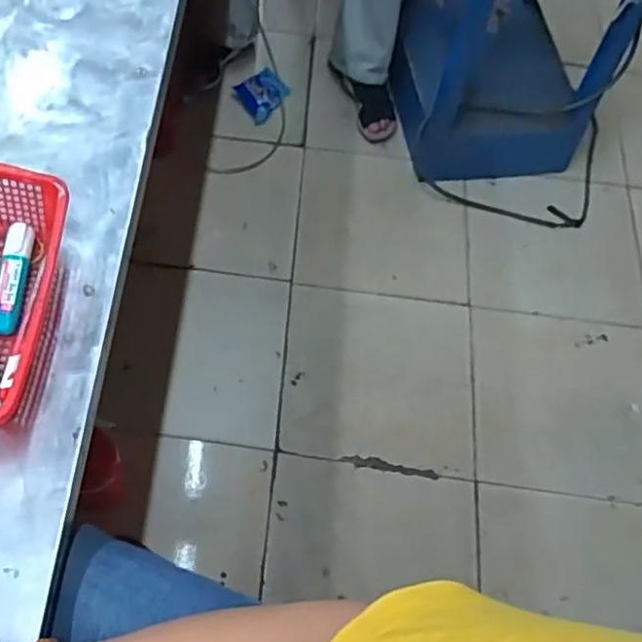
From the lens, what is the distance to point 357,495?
1.290m

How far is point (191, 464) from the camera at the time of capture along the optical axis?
125.8cm

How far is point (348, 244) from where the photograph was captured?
1.576 m

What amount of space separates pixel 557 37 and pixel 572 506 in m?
1.154

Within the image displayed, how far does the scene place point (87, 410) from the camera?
1.623 ft

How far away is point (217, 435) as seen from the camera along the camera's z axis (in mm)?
1299

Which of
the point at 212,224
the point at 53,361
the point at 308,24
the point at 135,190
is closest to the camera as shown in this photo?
the point at 53,361

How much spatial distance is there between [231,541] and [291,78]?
121.9 cm

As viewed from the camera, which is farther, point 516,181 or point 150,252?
point 516,181

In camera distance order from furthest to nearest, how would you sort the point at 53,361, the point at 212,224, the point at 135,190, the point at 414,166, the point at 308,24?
1. the point at 308,24
2. the point at 414,166
3. the point at 212,224
4. the point at 135,190
5. the point at 53,361

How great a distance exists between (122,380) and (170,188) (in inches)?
19.48

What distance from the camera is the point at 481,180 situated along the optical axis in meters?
1.741

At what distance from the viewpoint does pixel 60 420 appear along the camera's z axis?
485 mm

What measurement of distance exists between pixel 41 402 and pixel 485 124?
4.623 ft

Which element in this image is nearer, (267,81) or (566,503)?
(566,503)

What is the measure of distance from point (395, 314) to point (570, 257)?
0.450 m

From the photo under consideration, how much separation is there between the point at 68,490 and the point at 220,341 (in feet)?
3.078

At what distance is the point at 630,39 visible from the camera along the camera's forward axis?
1531mm

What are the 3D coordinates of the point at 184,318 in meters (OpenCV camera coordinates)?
(-0.312, -0.001, 1.409)

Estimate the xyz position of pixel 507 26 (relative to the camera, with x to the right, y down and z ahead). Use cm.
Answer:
(44.3, -73.0, 179.8)

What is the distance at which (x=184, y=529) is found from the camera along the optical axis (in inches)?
47.14

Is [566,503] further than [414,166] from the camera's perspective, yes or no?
No

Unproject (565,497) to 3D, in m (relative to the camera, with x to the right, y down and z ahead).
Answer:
(0.471, 0.360, 1.381)
